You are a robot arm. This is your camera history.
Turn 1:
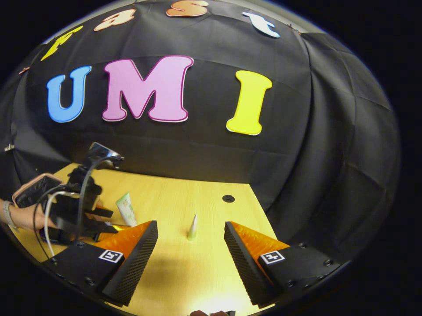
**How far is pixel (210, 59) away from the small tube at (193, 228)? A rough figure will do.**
66cm

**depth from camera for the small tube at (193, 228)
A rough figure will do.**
34cm

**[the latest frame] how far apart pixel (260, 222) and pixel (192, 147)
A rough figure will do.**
45cm

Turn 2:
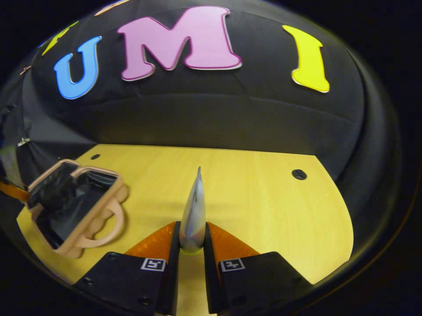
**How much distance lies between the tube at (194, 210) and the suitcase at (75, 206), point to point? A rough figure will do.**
44cm

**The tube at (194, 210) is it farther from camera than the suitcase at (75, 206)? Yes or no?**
no

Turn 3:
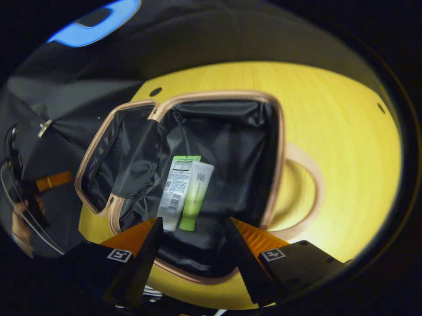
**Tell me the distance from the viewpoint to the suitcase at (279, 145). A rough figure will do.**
17cm

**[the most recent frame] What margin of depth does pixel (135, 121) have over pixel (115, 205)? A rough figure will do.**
11cm

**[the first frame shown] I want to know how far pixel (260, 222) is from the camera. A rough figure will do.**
47cm

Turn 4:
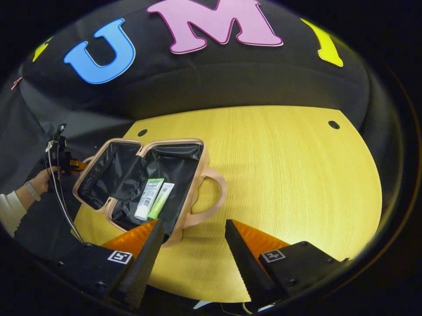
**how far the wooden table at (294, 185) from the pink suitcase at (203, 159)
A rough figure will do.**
26cm

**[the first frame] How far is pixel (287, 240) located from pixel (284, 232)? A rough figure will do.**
7cm

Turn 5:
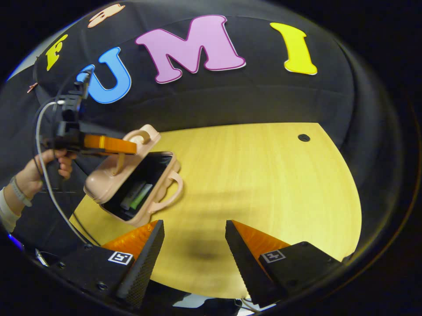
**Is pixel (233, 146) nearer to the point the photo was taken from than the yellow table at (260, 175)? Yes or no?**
no

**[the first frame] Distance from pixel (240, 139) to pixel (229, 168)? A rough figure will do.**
17cm

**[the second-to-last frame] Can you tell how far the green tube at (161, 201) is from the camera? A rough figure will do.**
34cm

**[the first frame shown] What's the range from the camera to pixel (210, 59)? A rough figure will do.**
42cm

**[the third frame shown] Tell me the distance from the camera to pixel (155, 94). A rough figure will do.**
43cm

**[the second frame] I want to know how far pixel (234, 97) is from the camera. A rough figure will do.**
38cm

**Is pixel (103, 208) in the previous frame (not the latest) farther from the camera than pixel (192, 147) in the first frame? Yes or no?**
no

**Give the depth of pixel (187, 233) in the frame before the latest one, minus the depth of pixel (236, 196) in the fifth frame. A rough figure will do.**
-12cm

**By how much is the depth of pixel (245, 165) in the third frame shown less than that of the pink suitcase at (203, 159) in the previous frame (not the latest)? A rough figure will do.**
14cm

